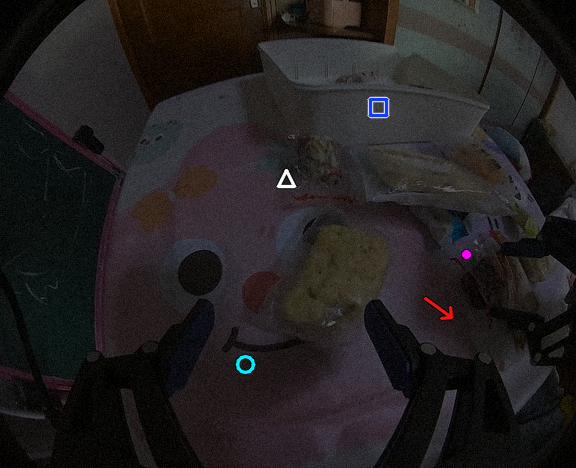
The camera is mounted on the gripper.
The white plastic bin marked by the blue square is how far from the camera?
It's roughly 0.181 m from the lens.
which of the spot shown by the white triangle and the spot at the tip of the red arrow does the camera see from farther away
That's the spot shown by the white triangle.
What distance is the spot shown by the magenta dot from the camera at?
0.169 m from the camera.
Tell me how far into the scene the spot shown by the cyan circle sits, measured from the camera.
0.144 m from the camera.
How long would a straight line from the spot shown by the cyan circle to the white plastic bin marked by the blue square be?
Roughly 0.262 m in a straight line.
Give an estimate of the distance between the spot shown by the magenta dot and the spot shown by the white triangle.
approx 0.202 m
